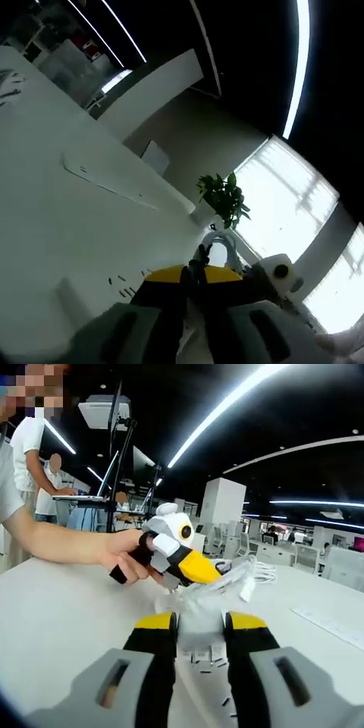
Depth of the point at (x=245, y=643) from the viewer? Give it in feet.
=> 0.2 feet
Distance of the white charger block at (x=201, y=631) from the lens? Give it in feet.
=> 0.3 feet
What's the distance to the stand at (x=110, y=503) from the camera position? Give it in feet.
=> 2.9 feet
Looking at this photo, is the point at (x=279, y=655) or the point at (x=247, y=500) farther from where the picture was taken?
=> the point at (x=247, y=500)
